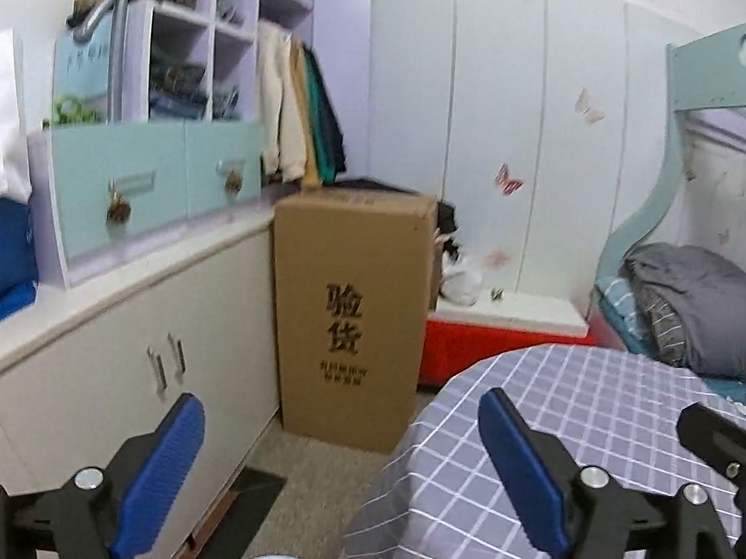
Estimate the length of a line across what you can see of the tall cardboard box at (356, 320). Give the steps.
Physical size ≈ 44.9 cm
Opposite edges: (276, 316), (425, 325)
Apparent size = sqrt((425 - 276)^2 + (325 - 316)^2) = 149 px
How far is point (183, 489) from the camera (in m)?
0.839
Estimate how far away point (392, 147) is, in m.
1.614
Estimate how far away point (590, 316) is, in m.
1.547
